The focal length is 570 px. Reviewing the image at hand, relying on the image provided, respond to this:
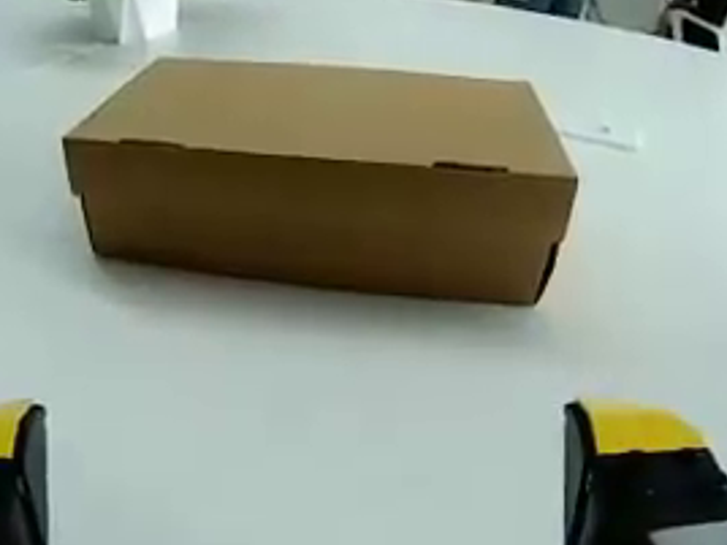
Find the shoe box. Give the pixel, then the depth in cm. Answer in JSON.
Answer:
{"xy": [321, 180], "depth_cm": 30.2}

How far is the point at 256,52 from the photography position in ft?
2.362

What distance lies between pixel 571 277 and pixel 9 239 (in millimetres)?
396

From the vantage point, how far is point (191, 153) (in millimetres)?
298

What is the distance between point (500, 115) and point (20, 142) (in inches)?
17.78

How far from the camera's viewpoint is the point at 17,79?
2.051ft

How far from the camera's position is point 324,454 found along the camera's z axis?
25.7 cm

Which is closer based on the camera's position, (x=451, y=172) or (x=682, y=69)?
(x=451, y=172)

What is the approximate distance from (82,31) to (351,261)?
2.563 feet

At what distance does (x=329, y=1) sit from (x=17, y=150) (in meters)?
0.739

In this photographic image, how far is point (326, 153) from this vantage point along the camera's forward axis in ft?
0.978

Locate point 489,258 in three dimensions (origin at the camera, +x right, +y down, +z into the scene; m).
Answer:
(0.073, -0.006, 0.326)

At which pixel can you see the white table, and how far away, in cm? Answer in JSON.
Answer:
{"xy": [326, 446], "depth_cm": 26.1}

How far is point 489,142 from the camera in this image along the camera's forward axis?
31.5cm

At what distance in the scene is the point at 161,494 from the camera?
0.229m

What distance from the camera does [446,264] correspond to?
33.1cm

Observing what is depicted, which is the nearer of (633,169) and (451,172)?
(451,172)

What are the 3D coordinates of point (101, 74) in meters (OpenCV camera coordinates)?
(-0.336, -0.247, 0.645)

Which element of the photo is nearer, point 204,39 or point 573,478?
point 573,478
